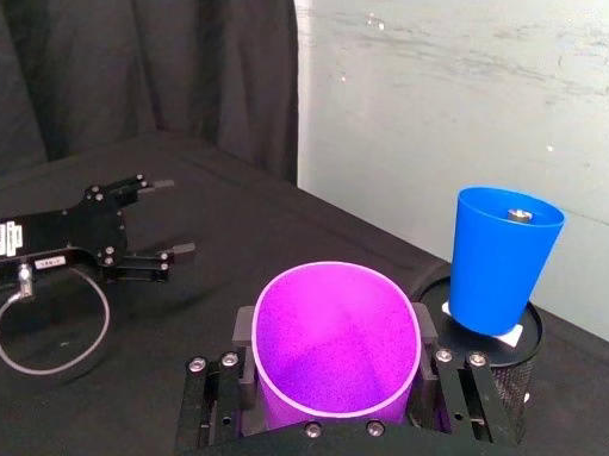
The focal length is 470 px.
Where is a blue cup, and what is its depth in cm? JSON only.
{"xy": [499, 260], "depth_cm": 27.4}
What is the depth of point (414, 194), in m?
0.916
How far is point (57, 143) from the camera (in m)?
0.792
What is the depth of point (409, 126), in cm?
86.8
